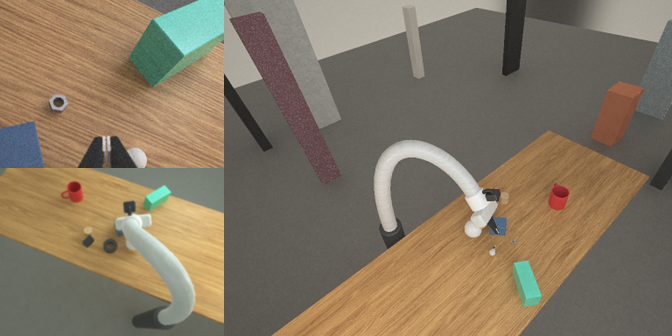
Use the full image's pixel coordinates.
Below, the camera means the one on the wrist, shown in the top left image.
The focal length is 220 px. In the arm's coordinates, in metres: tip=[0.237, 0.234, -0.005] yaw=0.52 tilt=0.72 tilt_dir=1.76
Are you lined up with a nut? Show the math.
Nut: at (58, 98)
Going straight down, the gripper lands at: (85, 160)
Error right in the picture ≈ -0.029 m
Error up in the picture ≈ 0.058 m
Picture right, in the arm's axes = (cos(yaw), sin(yaw)) = (cos(0.52), sin(0.52)) = (0.868, 0.497)
Picture up, in the arm's axes = (-sin(yaw), cos(yaw)) = (-0.497, 0.868)
Move = error right × picture right + error up × picture up = -0.029 × (0.868, 0.497) + 0.058 × (-0.497, 0.868) = (-0.054, 0.036) m
Goal = tip + move = (0.237, 0.234) + (-0.054, 0.036) = (0.183, 0.270) m
Distance to move = √((-0.054)² + 0.036²) = 0.065 m
Lined up (within 0.02 m)? 0.065 ≥ 0.02, so no
